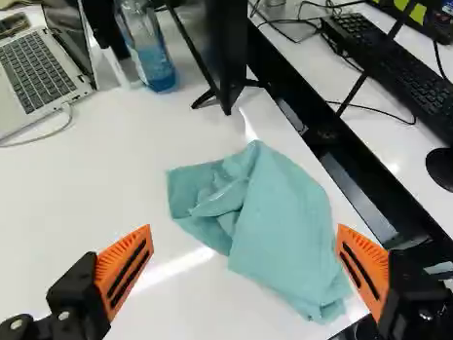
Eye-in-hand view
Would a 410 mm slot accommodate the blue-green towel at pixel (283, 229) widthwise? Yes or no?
Yes
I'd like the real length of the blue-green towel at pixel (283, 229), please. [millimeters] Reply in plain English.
The span of the blue-green towel at pixel (283, 229) along its longest direction is 290 mm.
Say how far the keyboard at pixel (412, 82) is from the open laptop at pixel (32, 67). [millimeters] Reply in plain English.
The direct distance between the keyboard at pixel (412, 82) and the open laptop at pixel (32, 67) works out to 793 mm.
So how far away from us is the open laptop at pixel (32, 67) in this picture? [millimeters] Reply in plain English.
In this image, the depth of the open laptop at pixel (32, 67) is roughly 501 mm.
